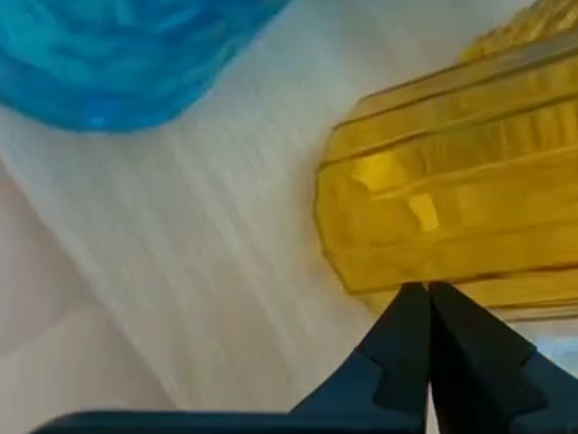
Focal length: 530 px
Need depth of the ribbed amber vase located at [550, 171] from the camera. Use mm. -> 96 mm.
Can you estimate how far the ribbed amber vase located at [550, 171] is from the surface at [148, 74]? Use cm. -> 7.5 cm.
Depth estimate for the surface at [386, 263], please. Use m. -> 0.133 m.
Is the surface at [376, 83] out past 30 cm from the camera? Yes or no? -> No.
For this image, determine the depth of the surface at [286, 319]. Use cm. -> 14.1 cm.
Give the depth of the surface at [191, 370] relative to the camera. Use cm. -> 13.0 cm.
